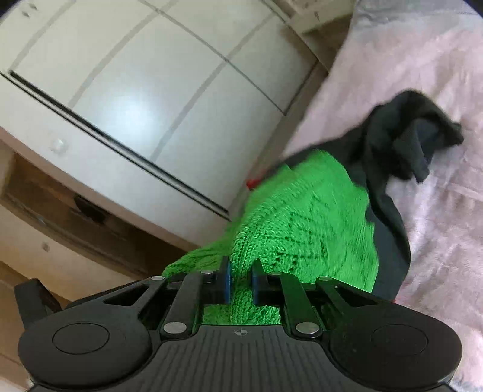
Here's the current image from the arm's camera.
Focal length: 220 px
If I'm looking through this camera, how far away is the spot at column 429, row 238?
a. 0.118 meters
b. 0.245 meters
b. 0.245 meters
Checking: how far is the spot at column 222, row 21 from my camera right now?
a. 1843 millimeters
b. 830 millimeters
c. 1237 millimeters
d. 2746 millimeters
c. 1237 millimeters
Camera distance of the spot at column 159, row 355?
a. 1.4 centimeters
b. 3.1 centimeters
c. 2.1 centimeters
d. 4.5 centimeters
d. 4.5 centimeters
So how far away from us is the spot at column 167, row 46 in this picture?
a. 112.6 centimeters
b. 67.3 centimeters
a. 112.6 centimeters
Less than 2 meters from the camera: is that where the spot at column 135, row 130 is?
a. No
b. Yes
b. Yes
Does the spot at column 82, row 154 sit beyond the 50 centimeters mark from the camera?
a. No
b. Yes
b. Yes
